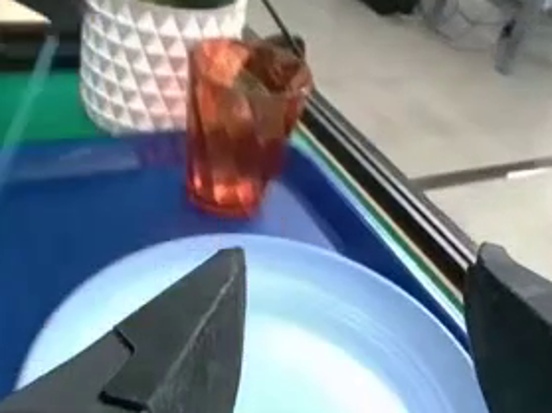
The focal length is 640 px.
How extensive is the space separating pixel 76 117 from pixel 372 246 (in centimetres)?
27.8

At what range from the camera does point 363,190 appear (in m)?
0.556

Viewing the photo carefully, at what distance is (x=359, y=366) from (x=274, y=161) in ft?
0.543

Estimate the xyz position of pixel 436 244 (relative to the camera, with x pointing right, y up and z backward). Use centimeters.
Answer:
(12.6, -2.9, -50.0)

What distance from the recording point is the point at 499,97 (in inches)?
113.88

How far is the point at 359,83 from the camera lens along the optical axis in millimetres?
2687

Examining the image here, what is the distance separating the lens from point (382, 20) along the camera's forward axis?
3376 millimetres

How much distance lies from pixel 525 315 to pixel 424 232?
43.9 cm

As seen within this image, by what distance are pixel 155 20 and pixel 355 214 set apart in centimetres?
21.0

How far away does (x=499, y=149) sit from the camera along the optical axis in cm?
250.1

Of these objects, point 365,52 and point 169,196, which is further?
point 365,52

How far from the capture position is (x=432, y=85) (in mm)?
2830

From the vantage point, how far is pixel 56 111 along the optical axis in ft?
1.830

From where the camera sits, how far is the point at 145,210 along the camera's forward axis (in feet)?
1.580

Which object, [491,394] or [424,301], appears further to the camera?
[424,301]

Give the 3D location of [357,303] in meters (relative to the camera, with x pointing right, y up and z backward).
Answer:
(0.052, -0.061, -0.408)

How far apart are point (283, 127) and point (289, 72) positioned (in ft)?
0.147

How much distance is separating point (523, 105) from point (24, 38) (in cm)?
267.3

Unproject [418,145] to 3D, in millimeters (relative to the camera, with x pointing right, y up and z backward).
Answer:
(540, 233, -2391)

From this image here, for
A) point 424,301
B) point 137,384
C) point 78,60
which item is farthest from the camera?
point 78,60

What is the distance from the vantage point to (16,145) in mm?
474

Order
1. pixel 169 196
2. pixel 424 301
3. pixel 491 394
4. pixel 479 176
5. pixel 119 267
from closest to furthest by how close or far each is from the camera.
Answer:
pixel 491 394, pixel 119 267, pixel 424 301, pixel 169 196, pixel 479 176

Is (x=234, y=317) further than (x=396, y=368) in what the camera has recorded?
No
